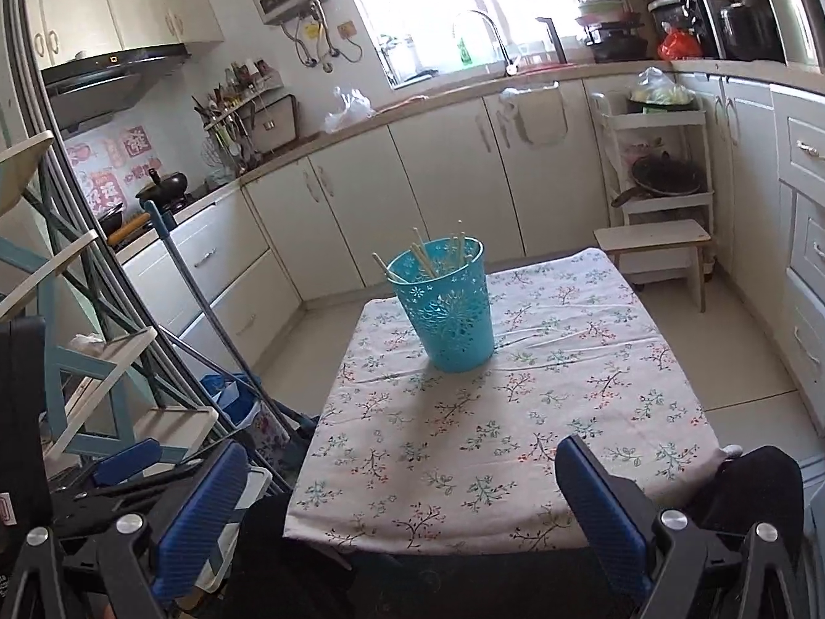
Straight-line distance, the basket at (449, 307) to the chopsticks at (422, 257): 11.3 cm.
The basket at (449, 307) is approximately 11.6 cm in width.
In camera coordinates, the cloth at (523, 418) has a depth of 43.2 cm.
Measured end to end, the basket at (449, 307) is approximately 19.9 cm.
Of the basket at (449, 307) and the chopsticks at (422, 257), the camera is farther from the chopsticks.
